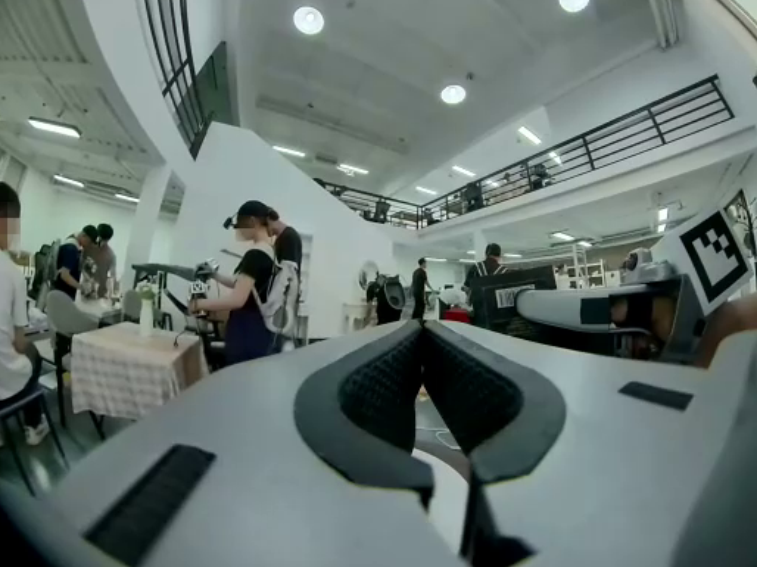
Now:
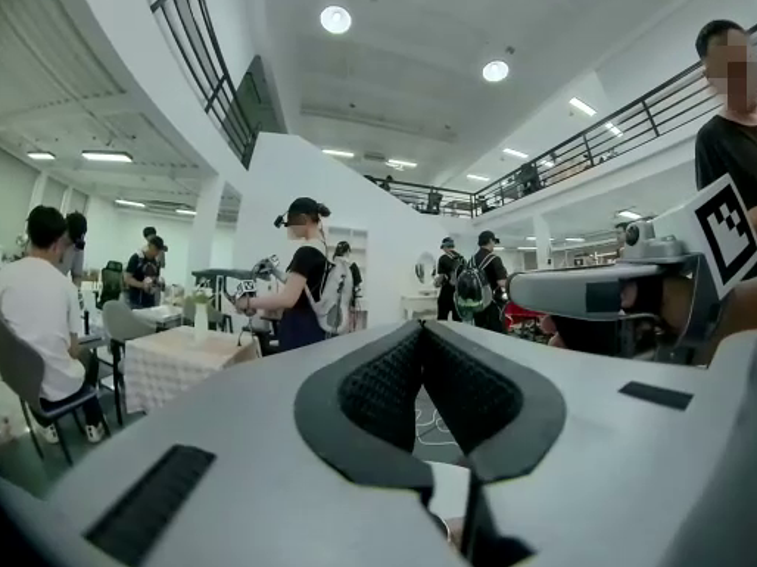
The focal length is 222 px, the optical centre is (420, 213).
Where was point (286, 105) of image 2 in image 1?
[242, 95]
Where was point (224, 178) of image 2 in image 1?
[171, 167]
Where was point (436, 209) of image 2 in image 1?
[383, 218]
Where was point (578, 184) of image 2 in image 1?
[519, 205]
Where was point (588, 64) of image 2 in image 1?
[540, 98]
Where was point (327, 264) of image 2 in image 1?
[274, 267]
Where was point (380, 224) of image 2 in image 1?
[326, 229]
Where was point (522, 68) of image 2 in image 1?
[478, 94]
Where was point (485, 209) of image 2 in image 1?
[430, 222]
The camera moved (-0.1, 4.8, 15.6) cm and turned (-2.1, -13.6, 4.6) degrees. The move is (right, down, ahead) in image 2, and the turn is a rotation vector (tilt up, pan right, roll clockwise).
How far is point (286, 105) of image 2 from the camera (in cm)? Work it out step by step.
Match in image 1: (242, 95)
Lens distortion: too large to triangulate
Estimated depth ~ 504.7 cm
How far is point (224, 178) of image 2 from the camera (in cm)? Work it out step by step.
Match in image 1: (171, 167)
Lens distortion: too large to triangulate
Estimated depth ~ 271.4 cm
